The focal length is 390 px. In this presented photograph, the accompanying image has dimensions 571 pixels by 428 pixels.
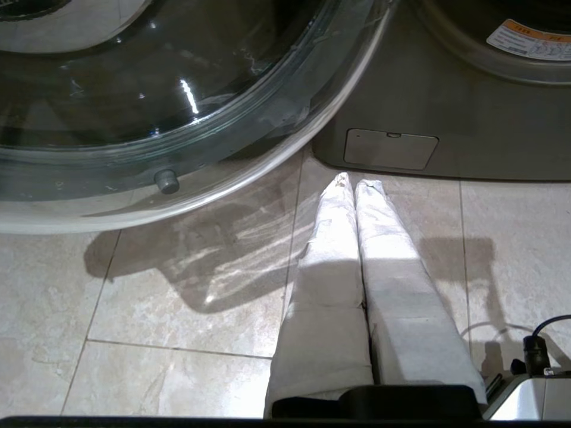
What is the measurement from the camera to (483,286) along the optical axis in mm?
682

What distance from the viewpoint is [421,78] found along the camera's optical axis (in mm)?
544

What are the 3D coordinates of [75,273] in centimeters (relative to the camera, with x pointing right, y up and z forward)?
(-38.6, -10.9, 74.7)

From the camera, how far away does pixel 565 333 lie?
2.087 feet

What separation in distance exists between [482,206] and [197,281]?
57.3cm

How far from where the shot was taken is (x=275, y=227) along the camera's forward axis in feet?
2.482

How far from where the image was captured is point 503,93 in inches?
21.54

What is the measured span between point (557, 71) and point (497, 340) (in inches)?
17.35

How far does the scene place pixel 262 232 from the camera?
2.471ft

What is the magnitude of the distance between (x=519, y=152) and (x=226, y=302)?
0.592 meters

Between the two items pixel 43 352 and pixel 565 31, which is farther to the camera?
pixel 43 352

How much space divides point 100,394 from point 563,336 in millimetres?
791

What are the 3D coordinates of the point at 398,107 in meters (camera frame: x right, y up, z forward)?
(0.180, 0.169, 0.604)

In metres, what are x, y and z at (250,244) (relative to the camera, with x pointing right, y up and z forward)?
(-0.064, -0.057, 0.745)

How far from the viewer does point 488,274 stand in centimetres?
69.1

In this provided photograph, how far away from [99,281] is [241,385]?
324mm

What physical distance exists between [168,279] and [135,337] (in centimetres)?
11.0

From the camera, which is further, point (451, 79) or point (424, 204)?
point (424, 204)

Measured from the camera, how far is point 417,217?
0.748 m

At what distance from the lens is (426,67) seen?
528 mm
